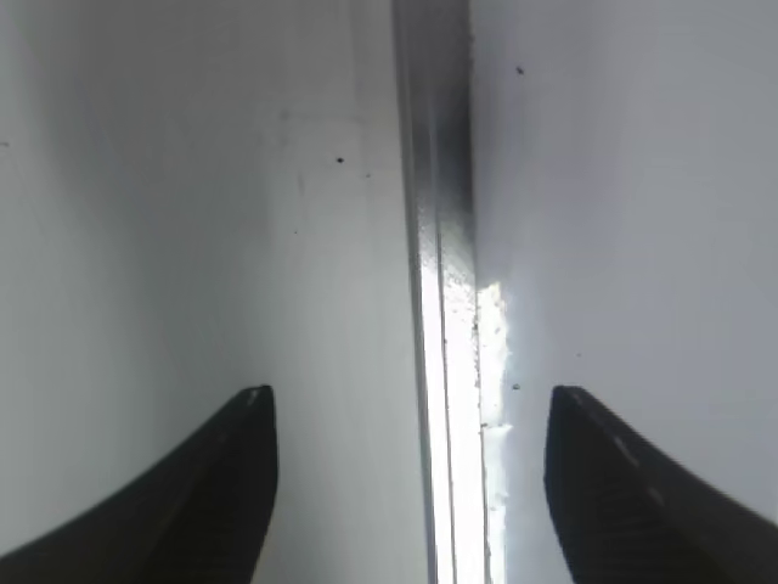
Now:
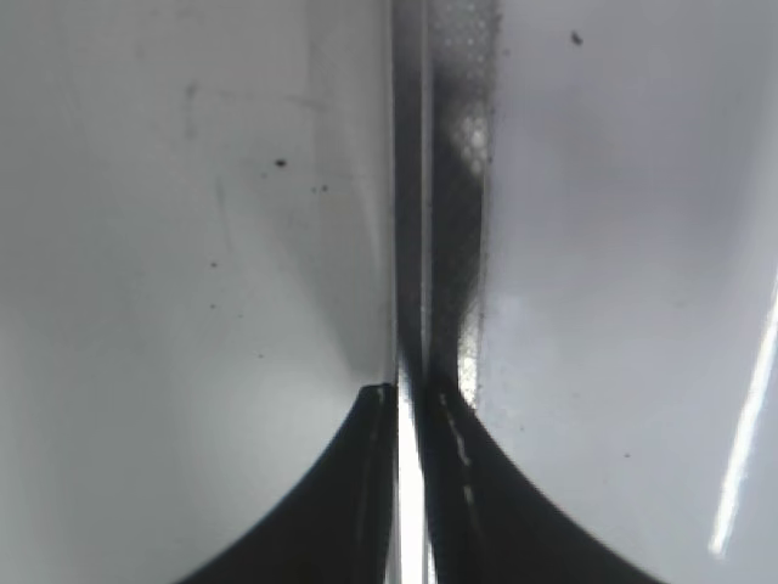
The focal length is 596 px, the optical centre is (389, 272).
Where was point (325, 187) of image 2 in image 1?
[354, 174]
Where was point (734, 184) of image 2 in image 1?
[616, 162]
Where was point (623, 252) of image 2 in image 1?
[549, 211]
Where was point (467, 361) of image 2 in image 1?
[452, 291]
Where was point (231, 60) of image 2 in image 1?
[297, 97]
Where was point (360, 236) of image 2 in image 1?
[377, 205]
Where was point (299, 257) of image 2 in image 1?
[338, 221]
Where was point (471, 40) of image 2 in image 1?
[440, 79]
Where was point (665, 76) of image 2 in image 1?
[562, 95]
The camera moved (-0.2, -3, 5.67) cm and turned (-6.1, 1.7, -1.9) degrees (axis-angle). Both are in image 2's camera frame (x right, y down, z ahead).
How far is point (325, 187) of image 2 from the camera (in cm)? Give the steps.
In image 1: (354, 174)
Lens distortion: small
With the camera's turn undone = (354, 174) rotated by (6.1, -1.7, 1.9) degrees = (340, 106)
Disparity in y = 106 - 187 = -81 px
Pixels from centre = 106 - 272 = -166 px
Depth = (focal length * move down - pixels from centre * move ahead) / disparity = (596 * (-3) - (-166) * 5.67) / (-81) = (-1788 - (-941.22)) / (-81) = -846.78 / (-81) = 10.5 cm
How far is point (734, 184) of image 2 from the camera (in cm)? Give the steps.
In image 1: (616, 162)
Lens distortion: small
With the camera's turn undone = (616, 162) rotated by (6.1, -1.7, 1.9) degrees = (606, 104)
Disparity in x = 606 - 734 = -128 px
Pixels from centre = 606 - 389 = 217 px
Depth = (focal length * move right - pixels from centre * move ahead) / disparity = (596 * (-0.2) - 217 * 5.67) / (-128) = (-119.2 - 1230.39) / (-128) = -1349.59 / (-128) = 10.5 cm
